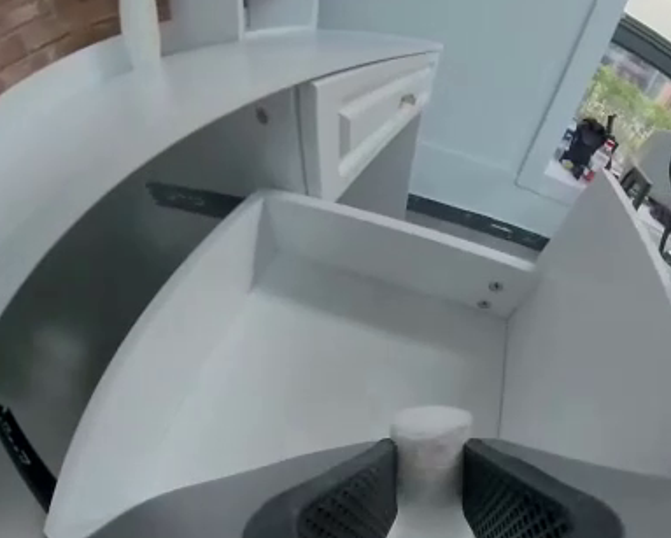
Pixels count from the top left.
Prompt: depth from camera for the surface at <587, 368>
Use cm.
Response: Roughly 9 centimeters.

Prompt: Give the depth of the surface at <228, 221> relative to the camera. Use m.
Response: Depth: 0.26 meters.

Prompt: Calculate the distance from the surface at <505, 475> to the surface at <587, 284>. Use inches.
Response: Close to 5 inches.

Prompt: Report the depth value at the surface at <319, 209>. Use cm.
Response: Looks like 26 centimeters.

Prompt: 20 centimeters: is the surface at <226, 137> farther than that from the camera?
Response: yes

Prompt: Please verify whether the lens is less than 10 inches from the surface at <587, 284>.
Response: yes

